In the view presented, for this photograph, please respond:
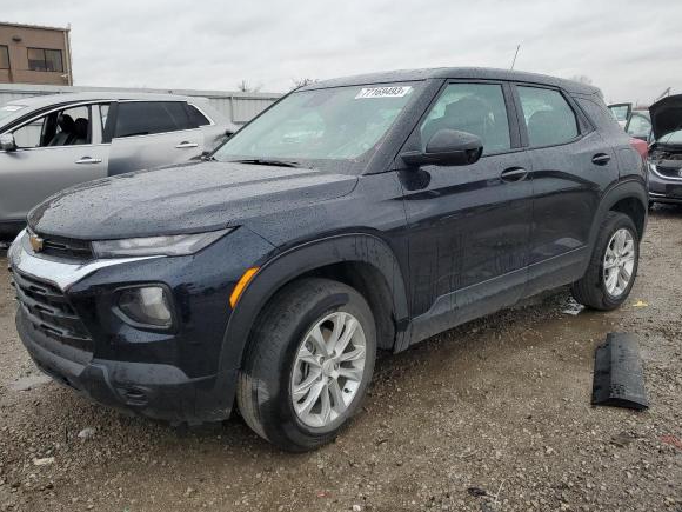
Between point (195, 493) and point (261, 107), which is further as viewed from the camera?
point (261, 107)

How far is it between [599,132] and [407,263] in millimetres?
2312

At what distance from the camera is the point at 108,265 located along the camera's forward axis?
7.12ft

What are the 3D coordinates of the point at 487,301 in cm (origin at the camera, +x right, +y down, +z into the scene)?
(86, 27, 334)

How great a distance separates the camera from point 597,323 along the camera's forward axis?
4.39 m

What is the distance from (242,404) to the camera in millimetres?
2414

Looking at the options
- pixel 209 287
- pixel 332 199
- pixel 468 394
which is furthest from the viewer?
pixel 468 394

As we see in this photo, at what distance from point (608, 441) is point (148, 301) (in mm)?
2235

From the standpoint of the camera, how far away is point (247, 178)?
9.02 ft

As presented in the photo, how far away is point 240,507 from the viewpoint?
7.57 feet

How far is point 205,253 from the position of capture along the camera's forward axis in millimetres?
2171

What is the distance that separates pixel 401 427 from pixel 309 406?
594 millimetres

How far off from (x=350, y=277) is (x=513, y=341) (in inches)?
70.0

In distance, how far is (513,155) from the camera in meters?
3.45

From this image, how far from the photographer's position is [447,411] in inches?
120

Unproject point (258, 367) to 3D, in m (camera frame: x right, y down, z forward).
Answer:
(-0.34, 0.46, 2.34)

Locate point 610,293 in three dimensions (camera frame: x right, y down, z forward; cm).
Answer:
(213, 30, 448)

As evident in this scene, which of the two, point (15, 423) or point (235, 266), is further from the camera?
point (15, 423)

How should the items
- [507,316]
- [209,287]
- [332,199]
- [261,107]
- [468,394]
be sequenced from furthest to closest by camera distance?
[261,107], [507,316], [468,394], [332,199], [209,287]

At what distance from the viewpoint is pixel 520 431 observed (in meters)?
2.85

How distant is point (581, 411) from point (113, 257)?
2.48m

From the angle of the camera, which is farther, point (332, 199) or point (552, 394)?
point (552, 394)

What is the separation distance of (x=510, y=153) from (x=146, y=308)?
7.71 ft
